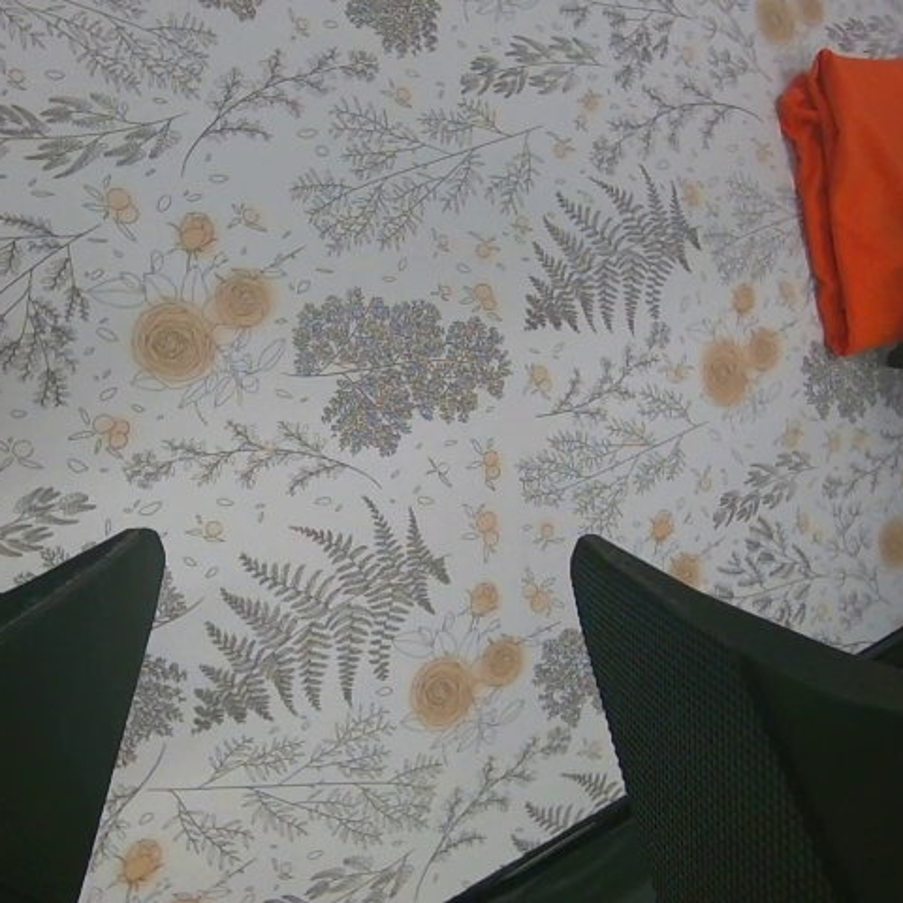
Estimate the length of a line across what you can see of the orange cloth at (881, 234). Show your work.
Physical span ≈ 20.0 cm
Opposite edges: (881, 61), (881, 345)
Span in pixels = 345 - 61 = 284 px
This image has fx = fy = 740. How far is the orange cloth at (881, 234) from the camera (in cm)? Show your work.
Depth = focal length * physical span / span in pixels = 740 * 20.0 / 284 = 52.1 cm
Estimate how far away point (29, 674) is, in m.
0.094
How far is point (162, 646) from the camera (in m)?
0.354
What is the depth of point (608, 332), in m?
0.461
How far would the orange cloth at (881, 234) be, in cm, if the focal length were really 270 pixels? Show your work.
Depth = focal length * physical span / span in pixels = 270 * 20.0 / 284 = 19.0 cm
